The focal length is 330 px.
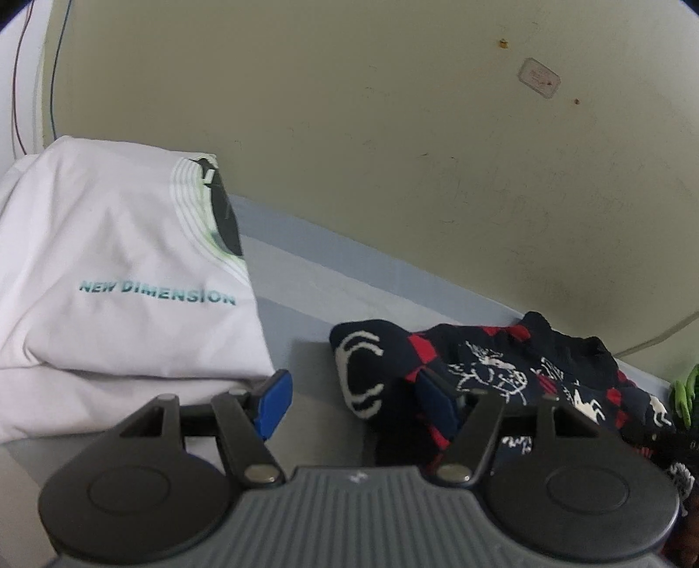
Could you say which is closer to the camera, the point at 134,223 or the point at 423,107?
the point at 134,223

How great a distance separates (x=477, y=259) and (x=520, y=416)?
10.14 inches

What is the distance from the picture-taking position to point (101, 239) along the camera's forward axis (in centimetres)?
14.7

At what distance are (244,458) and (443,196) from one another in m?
0.276

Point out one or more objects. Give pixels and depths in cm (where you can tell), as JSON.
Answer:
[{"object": "small navy knitted sweater", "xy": [503, 372]}, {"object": "beige wall", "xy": [393, 131], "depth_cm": 25.2}, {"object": "folded white T-shirt", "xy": [118, 280], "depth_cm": 14.4}]

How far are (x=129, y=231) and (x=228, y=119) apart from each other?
6.45 inches

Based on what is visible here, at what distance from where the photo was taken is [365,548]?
0.040 meters

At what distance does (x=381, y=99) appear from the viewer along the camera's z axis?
0.235m

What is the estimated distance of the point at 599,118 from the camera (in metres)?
0.190

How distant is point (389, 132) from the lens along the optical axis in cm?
25.4

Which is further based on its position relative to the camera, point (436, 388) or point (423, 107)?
point (423, 107)

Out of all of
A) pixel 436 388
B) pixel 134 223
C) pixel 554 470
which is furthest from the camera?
pixel 134 223

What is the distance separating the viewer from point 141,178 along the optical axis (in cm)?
17.6

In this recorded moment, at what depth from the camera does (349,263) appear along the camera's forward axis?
306mm

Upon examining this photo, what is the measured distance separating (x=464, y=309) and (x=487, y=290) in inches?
1.84

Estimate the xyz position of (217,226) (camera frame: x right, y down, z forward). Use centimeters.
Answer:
(-9.1, -4.6, 19.3)

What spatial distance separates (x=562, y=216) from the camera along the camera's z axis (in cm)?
26.3

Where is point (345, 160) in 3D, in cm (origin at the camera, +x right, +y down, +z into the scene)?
(-1.2, -12.5, 27.8)
